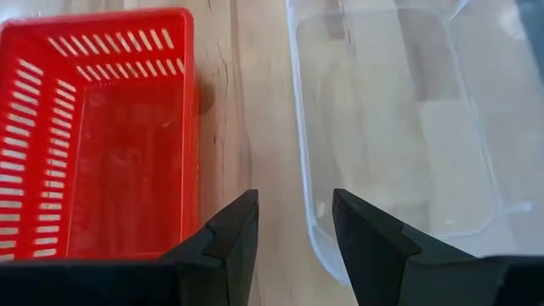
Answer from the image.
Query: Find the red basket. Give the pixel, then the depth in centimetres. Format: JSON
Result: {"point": [103, 137], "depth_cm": 19.9}
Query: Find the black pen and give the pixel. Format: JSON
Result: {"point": null}
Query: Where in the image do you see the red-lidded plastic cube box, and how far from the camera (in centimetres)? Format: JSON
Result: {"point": null, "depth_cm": null}
